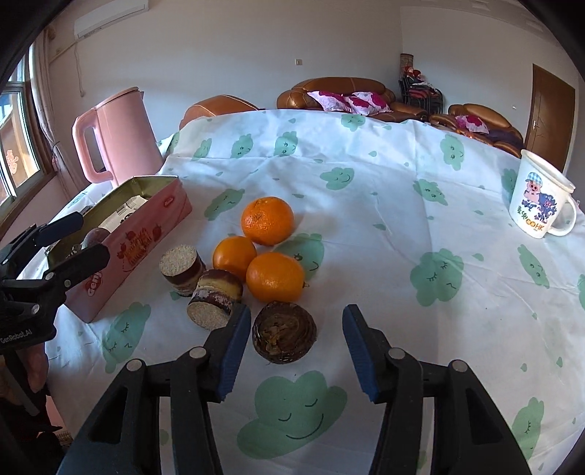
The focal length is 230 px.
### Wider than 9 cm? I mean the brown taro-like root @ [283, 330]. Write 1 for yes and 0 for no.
0

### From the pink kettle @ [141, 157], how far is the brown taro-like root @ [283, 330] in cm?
It's about 47.0 cm.

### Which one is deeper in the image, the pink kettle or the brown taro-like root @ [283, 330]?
The pink kettle, it's more distant.

